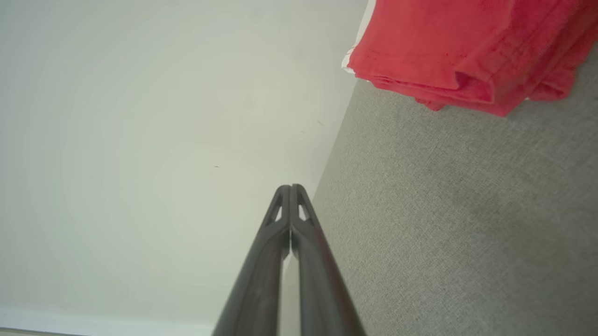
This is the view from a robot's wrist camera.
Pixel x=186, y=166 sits 23.3 inches from the camera.
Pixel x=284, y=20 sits 17.8 inches from the camera.
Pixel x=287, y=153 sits 23.6 inches from the camera.
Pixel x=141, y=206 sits 24.0 inches from the camera.
